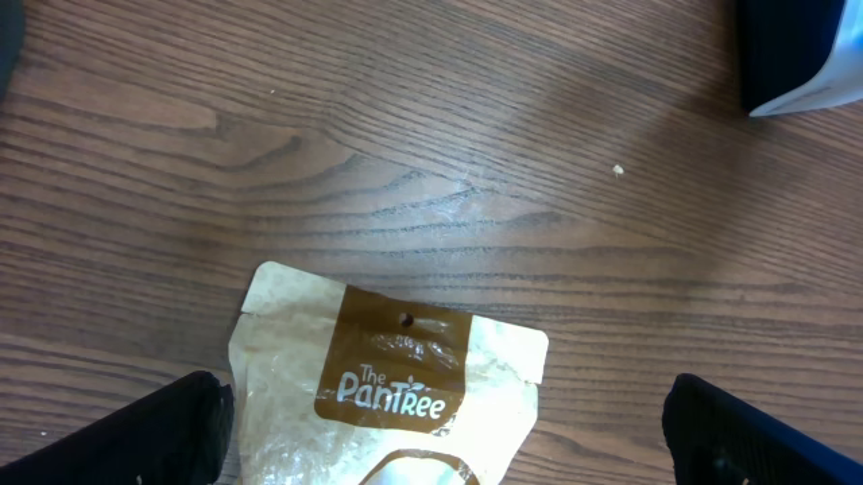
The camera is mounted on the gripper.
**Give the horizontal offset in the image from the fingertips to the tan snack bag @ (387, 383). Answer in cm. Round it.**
left by 2 cm

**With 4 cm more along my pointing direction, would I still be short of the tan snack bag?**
yes

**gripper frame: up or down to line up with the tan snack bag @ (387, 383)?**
down

